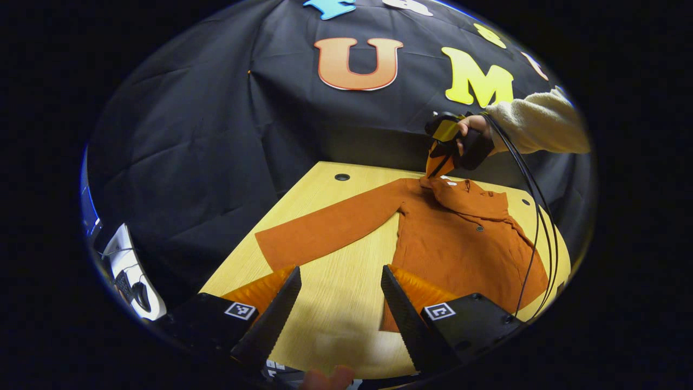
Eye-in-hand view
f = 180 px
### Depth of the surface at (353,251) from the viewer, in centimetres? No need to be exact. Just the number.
32

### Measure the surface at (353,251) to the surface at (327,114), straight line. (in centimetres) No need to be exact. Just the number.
52

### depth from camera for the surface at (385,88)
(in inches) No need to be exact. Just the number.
18

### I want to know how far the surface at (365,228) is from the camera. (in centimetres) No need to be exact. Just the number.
38

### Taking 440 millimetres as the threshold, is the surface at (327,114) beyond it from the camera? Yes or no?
yes

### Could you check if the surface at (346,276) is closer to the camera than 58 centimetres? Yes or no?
yes

